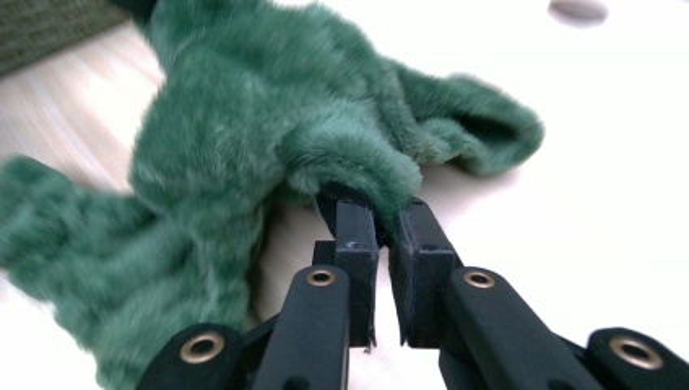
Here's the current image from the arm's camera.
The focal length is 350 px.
1. Report the depth value at pixel (493,142).
Approximately 19.3 cm
2. What's the spatial distance between pixel (190,129) and pixel (150,199)?
Approximately 3.5 cm
3. How much distance separates the camera from pixel (291,265)?
Approximately 18.8 cm
4. What's farther from the viewpoint: pixel (150,199) or pixel (457,273)?
Pixel (150,199)
5. How long would a straight line from pixel (291,265) to pixel (441,215) be?
Approximately 8.8 cm
6. Say whether pixel (203,98) is located less than 6 cm from the camera that shot this. True or false?
False
7. Pixel (190,129) is how far from the camera?
Approximately 10.3 cm
8. How far does the camera sit from pixel (441,215)?
Approximately 20.2 cm
